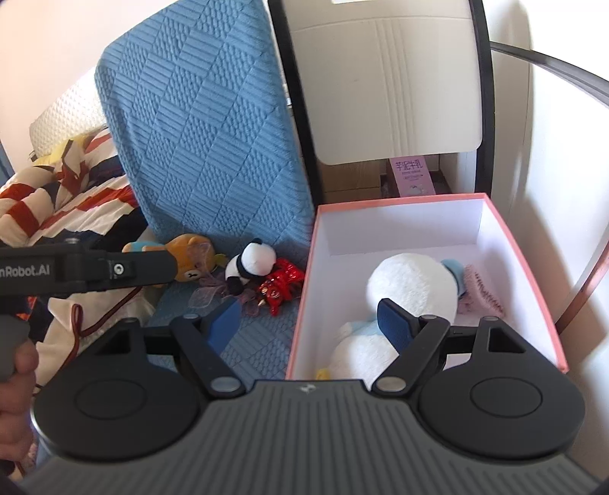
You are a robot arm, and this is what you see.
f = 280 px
Please tell me the depth of the red toy at (279, 286) as seen from the camera.
Answer:
0.437 meters.
The blue quilted backrest at (213, 144) from the panda plush at (249, 266), distance?
Answer:
0.198 meters.
Calculate the distance from the pink carton at (411, 176) to the pale blue scarf at (367, 328).
Answer:
0.895 meters.
Say the depth of the panda plush at (249, 266).
Answer:
0.439 meters.
The red toy at (279, 286) from the surface at (158, 385), distance?
Answer:
0.386 meters.
How far apart, point to point, are the surface at (315, 280) and the pink box at (300, 324)?
Answer:
0.091 meters.
